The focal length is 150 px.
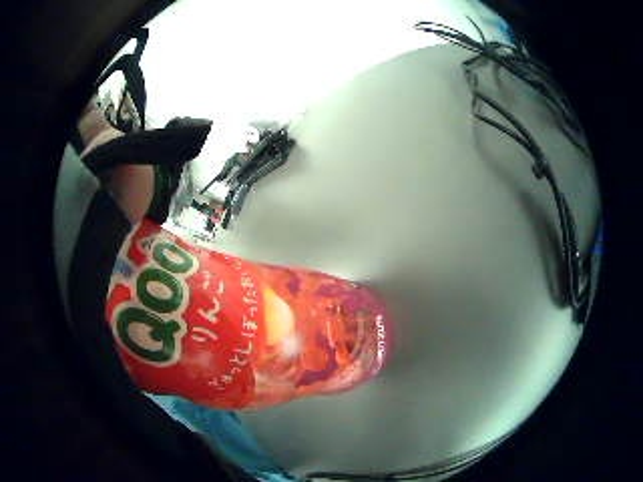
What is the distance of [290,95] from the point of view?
29.4 centimetres
